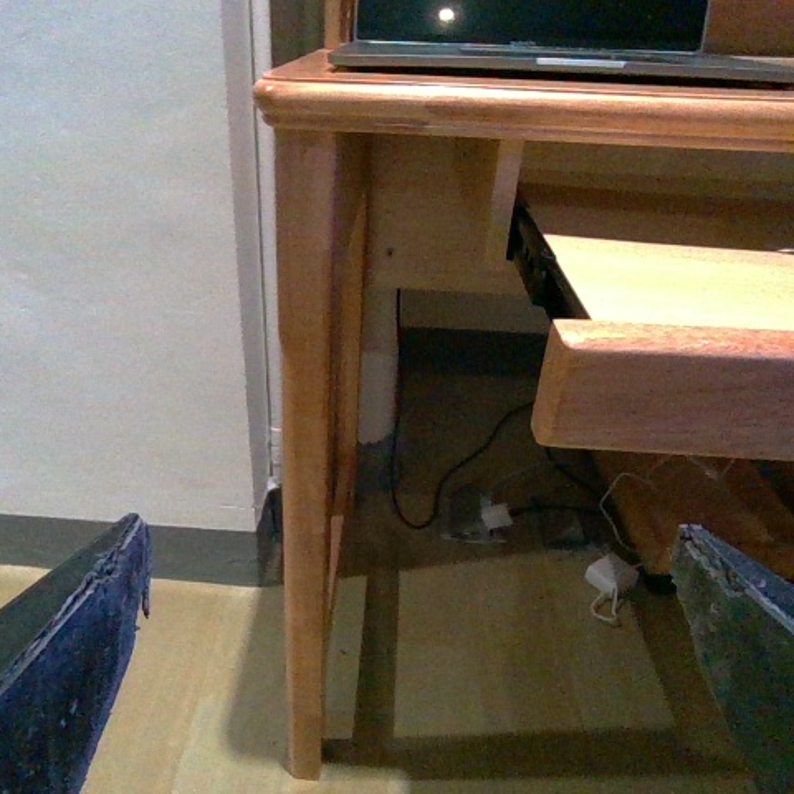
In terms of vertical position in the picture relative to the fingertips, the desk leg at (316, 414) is further up.
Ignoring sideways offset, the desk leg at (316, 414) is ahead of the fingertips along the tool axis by 0.355 metres.
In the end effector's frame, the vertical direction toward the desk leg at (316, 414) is down.
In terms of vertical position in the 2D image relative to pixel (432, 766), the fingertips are further up.
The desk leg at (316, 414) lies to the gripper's left.
